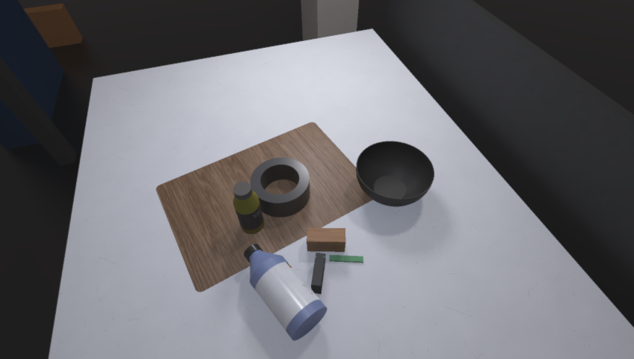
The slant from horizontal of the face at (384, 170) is 36°.
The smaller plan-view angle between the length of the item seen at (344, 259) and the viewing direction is 86°.
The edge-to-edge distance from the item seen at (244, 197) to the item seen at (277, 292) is 4.5cm.
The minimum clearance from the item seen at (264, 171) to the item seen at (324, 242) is 5.9cm.
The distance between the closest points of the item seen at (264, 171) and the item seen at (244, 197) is 0.9cm.
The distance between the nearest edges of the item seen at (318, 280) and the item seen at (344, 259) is 0.7cm.
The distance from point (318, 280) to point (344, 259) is 7.4cm.
